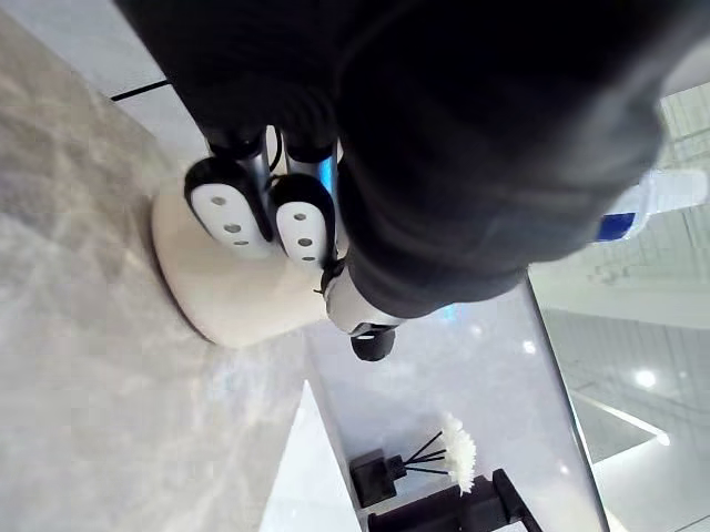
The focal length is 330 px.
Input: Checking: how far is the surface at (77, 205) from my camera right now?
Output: About 98 millimeters from the camera.
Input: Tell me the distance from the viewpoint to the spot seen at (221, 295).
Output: Roughly 136 millimeters from the viewpoint.
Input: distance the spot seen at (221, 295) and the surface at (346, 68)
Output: approx 103 millimeters
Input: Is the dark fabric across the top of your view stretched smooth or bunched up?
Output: Bunched up
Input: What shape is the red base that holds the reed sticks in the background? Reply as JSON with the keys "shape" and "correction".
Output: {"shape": "boxy", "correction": "The base holding the sticks is black, not red."}
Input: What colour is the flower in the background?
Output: The flower is white.
